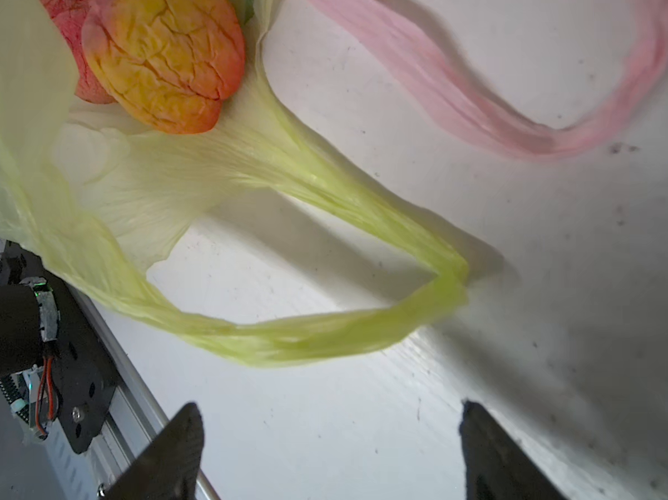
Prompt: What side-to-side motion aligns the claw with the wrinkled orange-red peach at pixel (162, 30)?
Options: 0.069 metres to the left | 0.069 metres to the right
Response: 0.069 metres to the left

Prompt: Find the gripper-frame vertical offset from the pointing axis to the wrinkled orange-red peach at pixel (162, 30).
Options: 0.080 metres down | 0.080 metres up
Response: 0.080 metres up

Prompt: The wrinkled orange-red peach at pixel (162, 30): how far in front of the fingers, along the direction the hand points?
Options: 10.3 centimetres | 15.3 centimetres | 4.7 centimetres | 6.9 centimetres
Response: 10.3 centimetres

